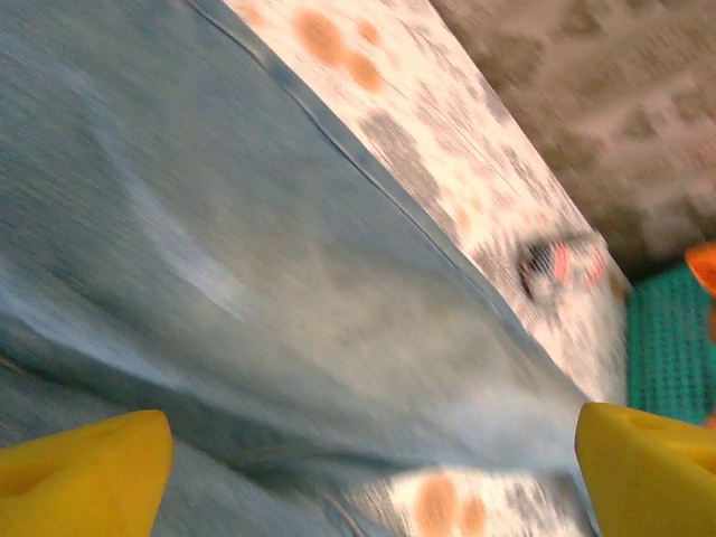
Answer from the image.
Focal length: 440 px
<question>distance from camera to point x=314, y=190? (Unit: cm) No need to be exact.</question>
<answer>27 cm</answer>
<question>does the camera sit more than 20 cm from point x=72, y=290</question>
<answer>No</answer>
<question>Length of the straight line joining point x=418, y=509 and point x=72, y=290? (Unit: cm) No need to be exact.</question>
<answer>24 cm</answer>
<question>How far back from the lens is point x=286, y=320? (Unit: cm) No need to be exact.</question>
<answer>20 cm</answer>
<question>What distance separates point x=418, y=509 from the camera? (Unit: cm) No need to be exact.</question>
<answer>28 cm</answer>
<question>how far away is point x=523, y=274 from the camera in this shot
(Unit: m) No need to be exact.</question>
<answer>0.42 m</answer>
